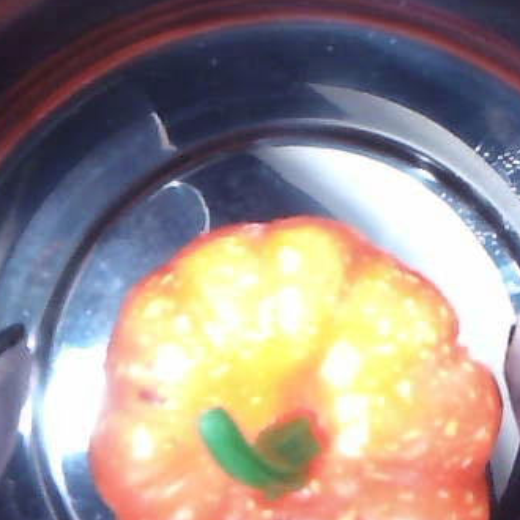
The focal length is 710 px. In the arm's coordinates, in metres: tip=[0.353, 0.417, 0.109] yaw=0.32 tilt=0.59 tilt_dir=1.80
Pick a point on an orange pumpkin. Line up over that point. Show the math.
Orange pumpkin: pixel (306, 382)
Spot straight below the gripper: (270, 343)
Error right in the picture ≈ 0.004 m
Error up in the picture ≈ -0.007 m
Picture right, in the arm's axes = (cos(yaw), sin(yaw)) = (cos(0.32), sin(0.32)) = (0.949, 0.315)
Picture up, in the arm's axes = (-sin(yaw), cos(yaw)) = (-0.315, 0.949)
Move = error right × picture right + error up × picture up = 0.004 × (0.949, 0.315) + (-0.007) × (-0.315, 0.949) = (0.006, -0.005) m
Goal = tip + move = (0.353, 0.417) + (0.006, -0.005) = (0.359, 0.412) m
Distance to move = √(0.006² + (-0.005)²) = 0.008 m
Lined up to begin with (within 0.02 m)? 0.008 < 0.02, so yes
